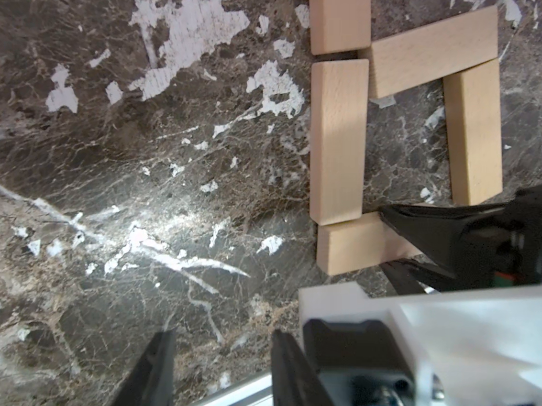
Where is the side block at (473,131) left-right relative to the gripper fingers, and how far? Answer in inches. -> right by 6.4 in
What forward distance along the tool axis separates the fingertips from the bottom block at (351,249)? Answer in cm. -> 10.0 cm
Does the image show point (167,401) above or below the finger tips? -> below
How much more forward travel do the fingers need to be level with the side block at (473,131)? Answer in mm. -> 135 mm
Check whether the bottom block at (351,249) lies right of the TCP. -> yes
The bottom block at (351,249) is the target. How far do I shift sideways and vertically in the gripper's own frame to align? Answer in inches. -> right by 3.2 in, down by 1.9 in
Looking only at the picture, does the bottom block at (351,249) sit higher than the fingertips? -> yes
